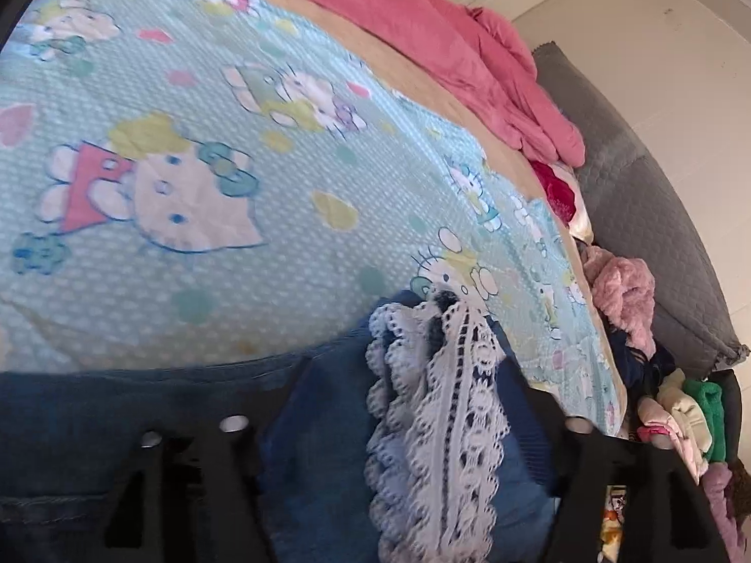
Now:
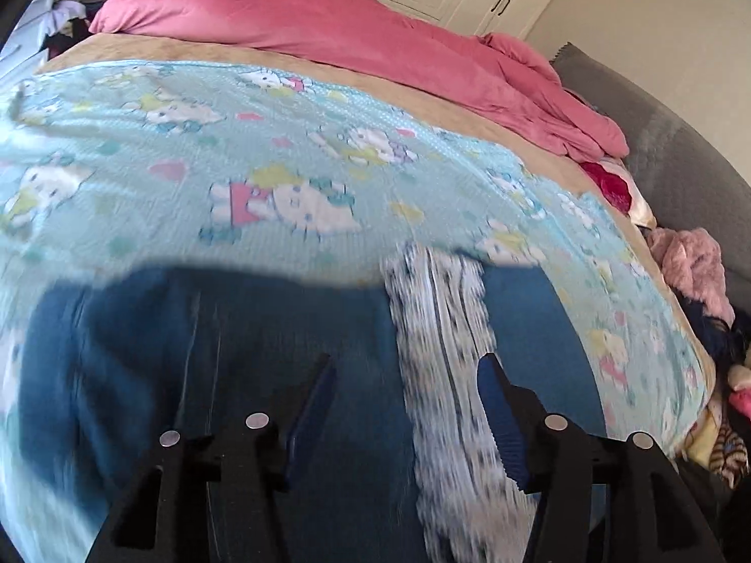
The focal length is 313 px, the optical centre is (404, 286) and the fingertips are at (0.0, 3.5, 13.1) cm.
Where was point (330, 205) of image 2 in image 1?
[219, 193]
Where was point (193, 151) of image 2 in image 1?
[55, 86]
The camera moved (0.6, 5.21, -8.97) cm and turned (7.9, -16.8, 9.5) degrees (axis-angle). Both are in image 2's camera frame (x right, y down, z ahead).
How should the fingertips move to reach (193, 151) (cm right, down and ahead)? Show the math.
Match in image 1: (55, 86)
Lens distortion: too large to triangulate
Depth ≈ 20.7 cm
Right of the camera ≈ -18.3 cm
Down from the camera ≈ -11.6 cm
From the fingertips = (right, down, depth) - fingertips = (-18.3, -11.6, 20.7) - (0.0, 3.5, 13.1) = (-18.3, -15.1, 7.6) cm
If I closed now, would that point be between the fingertips? no
